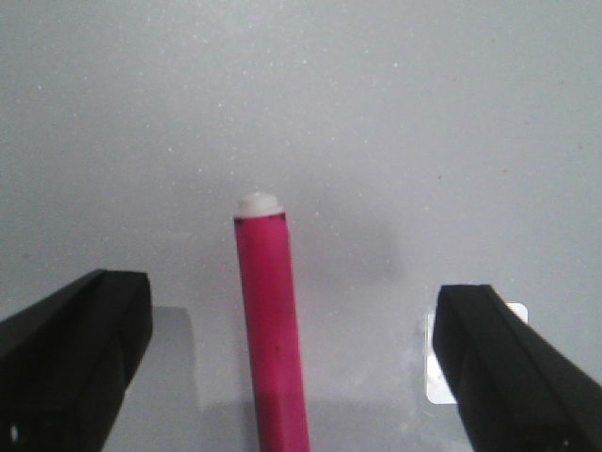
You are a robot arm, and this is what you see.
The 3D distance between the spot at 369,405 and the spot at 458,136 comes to 9.1cm.
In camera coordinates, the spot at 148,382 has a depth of 14.6cm.
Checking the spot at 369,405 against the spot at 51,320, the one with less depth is the spot at 51,320.
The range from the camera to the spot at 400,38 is 14.6cm.
